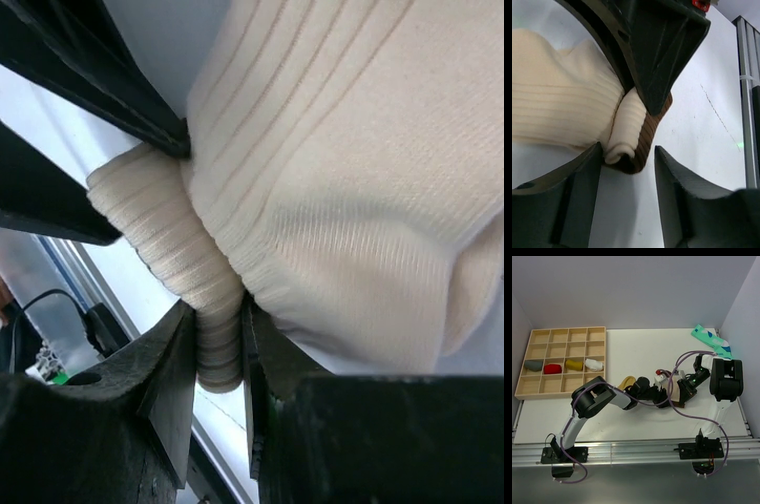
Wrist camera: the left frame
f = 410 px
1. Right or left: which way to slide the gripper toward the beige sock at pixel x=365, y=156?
Right, that's it.
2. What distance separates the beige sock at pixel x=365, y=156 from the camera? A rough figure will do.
8 cm.
